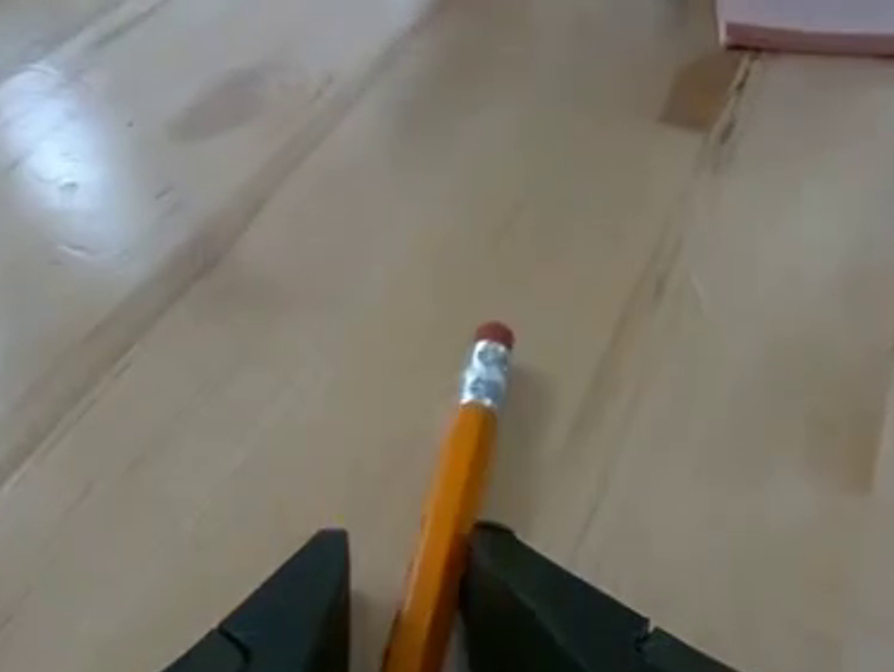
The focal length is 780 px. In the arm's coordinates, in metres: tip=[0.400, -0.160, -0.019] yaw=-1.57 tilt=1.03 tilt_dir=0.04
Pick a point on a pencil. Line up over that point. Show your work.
Pencil: pixel (441, 572)
Where the gripper would land: (421, 569)
Offset right in the image: about 0.002 m
Offset up in the image: about -0.005 m
Image right, in the arm's axes = (cos(yaw), sin(yaw)) = (cos(-1.57), sin(-1.57)) = (0.001, -1.000)
Image up, in the arm's axes = (-sin(yaw), cos(yaw)) = (1.000, 0.001)
Move = offset right * image right + offset up * image up = 0.002 * (0.001, -1.000) + (-0.005) * (1.000, 0.001) = (-0.005, -0.002) m
Target = tip + move = (0.400, -0.160) + (-0.005, -0.002) = (0.395, -0.162) m
Length of the move = sqrt((-0.005)^2 + (-0.002)^2) = 0.005 m
Already lined up (within 0.02 m)? 0.005 < 0.02, so yes
